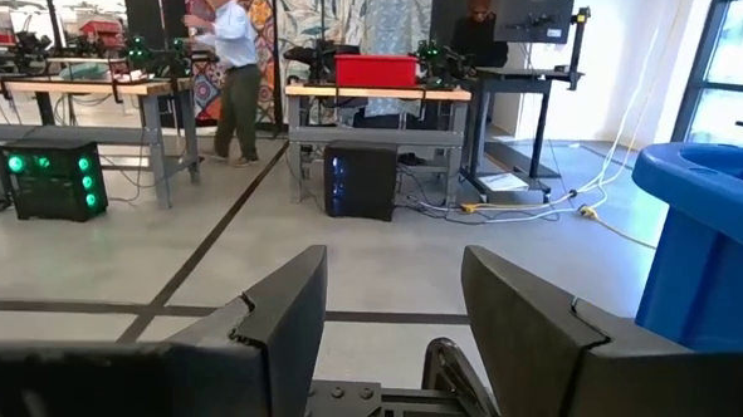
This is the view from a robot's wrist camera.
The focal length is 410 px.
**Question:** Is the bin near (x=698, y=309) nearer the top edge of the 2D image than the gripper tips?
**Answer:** No.

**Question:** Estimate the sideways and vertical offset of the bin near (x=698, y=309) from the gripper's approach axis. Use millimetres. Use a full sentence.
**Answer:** In the end effector's frame, pointing the fingers straight at the bin near (x=698, y=309) calls for a shift of 165 mm right and 72 mm down.

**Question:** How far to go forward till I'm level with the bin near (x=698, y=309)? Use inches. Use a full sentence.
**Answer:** In the gripper's forward direction, the gap from the tips to the bin near (x=698, y=309) measures 3.2 in.

